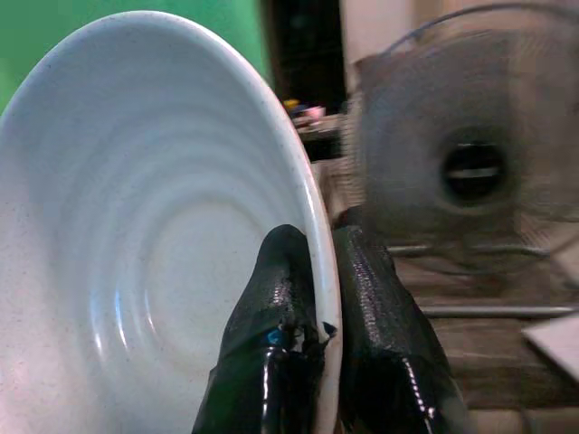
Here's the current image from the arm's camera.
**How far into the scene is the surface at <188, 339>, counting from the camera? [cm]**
approximately 13.0 cm

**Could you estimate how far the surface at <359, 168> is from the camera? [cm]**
approximately 62.9 cm

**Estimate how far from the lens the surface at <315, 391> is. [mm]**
approximately 60 mm

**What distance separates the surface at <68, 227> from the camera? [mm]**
approximately 146 mm

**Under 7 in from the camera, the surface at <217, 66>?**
yes

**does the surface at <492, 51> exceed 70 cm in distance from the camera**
no

